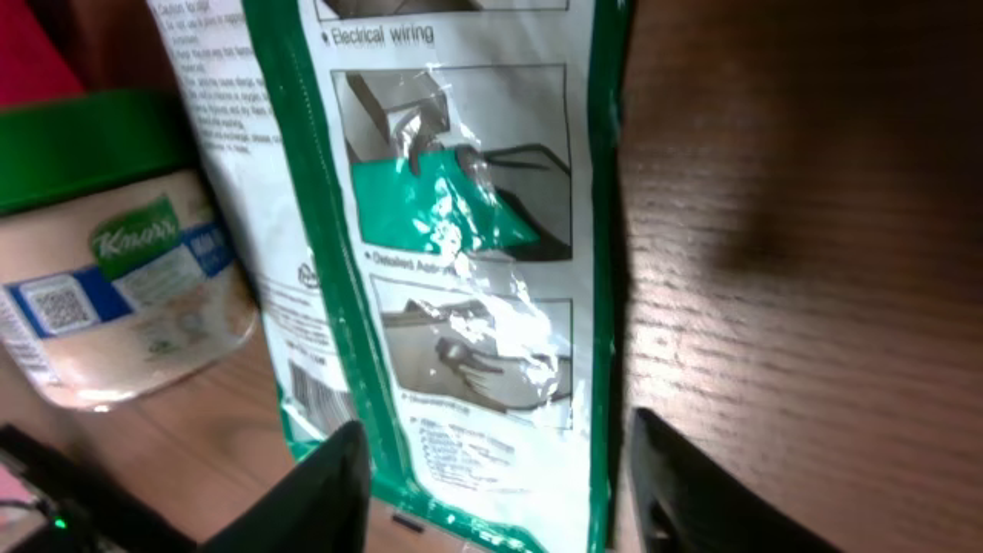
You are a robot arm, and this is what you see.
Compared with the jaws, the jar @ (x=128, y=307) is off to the left.
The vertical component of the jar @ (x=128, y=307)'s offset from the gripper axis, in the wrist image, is 0.2 in up.
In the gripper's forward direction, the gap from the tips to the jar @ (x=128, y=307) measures 1.9 in.
